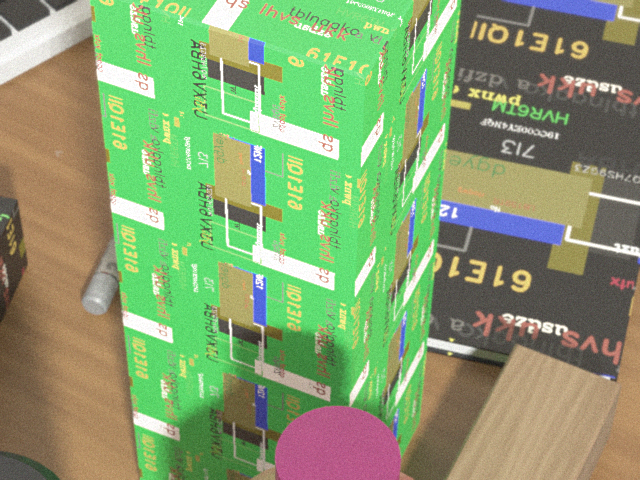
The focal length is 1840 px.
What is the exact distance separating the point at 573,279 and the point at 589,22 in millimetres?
141

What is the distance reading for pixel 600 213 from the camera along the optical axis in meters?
0.700

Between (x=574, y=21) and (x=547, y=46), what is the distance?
0.065 ft

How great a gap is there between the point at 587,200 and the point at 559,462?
5.52 inches

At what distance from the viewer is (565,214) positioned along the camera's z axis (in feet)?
2.295

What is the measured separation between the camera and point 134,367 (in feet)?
1.857

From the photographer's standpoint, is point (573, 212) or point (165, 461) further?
point (573, 212)

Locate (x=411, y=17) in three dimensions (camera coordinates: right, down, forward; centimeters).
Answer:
(2.3, -5.5, 45.4)

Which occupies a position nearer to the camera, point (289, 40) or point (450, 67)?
point (289, 40)

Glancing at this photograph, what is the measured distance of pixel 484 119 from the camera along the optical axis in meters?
0.732

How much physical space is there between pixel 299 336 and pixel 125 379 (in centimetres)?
15.5

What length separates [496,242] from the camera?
690 mm

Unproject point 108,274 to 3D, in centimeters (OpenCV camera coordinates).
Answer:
(-7.8, 1.3, 67.7)

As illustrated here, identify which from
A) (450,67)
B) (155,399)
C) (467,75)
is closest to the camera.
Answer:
(450,67)

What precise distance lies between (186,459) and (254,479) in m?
0.109

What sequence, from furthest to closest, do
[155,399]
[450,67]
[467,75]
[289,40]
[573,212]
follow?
[467,75]
[573,212]
[155,399]
[450,67]
[289,40]

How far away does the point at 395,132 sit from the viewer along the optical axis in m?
0.477

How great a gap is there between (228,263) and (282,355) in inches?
1.44

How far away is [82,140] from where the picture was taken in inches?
28.88

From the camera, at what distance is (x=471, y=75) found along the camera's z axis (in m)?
0.748

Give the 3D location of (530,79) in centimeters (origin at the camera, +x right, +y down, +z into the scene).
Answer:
(8.5, -6.5, 74.7)

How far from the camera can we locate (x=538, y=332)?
2.173 ft
